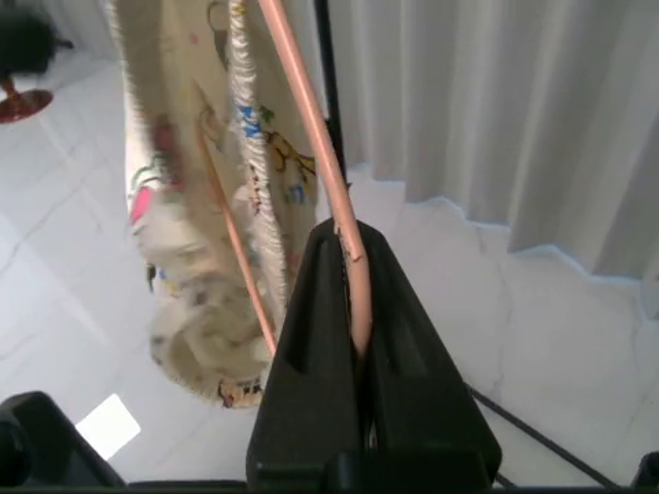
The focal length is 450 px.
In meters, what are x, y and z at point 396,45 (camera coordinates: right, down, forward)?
(0.203, -0.623, 1.379)

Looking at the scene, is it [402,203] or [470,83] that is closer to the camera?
[470,83]

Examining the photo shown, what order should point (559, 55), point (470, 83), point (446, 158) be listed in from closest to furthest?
point (559, 55) < point (470, 83) < point (446, 158)

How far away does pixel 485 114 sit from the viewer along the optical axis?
4.234 feet

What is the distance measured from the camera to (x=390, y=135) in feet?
5.358

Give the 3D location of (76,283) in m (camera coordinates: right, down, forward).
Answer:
(-0.964, 0.139, 1.622)

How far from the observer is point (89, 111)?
2465 millimetres

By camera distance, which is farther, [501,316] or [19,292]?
[19,292]

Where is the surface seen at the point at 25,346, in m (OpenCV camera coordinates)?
(-1.046, 0.343, 1.451)

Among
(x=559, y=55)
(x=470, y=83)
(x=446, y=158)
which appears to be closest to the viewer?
(x=559, y=55)

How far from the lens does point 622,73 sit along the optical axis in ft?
3.325

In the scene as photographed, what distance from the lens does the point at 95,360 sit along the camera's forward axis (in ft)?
4.543

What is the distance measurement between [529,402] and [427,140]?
860 millimetres

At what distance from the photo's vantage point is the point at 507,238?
152.3 cm

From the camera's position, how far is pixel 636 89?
1.010 m

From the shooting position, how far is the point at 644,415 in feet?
3.626

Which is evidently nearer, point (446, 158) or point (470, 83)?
point (470, 83)

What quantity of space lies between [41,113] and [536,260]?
2.782 meters

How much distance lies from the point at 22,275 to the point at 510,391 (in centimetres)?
179.0

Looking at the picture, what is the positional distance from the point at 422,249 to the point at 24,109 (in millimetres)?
2618

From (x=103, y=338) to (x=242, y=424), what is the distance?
1.982ft

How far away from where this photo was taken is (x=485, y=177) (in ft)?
4.721

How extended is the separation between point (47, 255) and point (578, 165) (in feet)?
6.291
